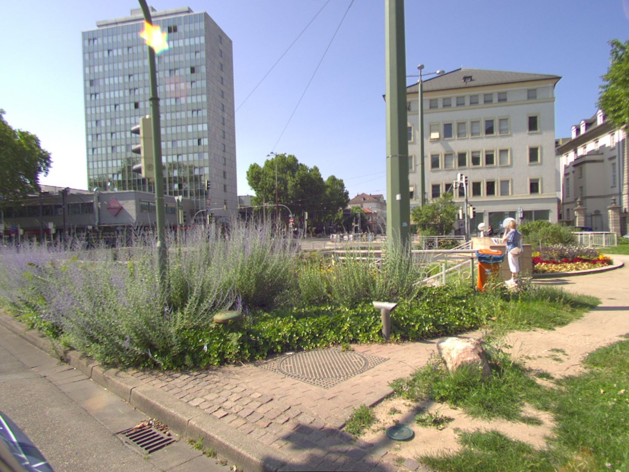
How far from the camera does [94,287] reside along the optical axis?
5.05m

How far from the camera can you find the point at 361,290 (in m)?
5.92

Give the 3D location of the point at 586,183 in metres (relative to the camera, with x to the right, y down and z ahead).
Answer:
(35.29, -6.64, 50.43)

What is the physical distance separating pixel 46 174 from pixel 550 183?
245 feet

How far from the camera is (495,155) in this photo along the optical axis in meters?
47.7

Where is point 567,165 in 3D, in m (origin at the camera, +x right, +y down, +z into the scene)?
(40.19, -10.80, 61.84)

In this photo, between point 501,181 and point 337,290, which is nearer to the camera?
point 337,290

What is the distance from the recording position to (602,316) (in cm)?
608

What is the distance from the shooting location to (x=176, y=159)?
78.2 meters

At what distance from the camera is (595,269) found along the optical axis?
12.0 m

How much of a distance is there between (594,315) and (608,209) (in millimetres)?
54263

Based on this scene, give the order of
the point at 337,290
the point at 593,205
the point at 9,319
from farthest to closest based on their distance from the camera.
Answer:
the point at 593,205 > the point at 9,319 > the point at 337,290

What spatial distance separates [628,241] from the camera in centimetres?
2438

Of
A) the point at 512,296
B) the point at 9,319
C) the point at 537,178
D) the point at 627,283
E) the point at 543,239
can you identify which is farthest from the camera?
the point at 537,178

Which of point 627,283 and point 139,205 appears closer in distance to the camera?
point 627,283

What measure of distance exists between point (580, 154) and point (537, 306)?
62363 mm

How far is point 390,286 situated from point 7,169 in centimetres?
6429

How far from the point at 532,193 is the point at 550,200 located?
218cm

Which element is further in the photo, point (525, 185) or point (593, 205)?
point (593, 205)

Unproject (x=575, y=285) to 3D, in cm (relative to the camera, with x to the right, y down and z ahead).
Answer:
(638, 118, 950)

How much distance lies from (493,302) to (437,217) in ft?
69.2

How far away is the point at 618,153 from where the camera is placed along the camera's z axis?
4606cm

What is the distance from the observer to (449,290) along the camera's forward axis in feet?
25.3
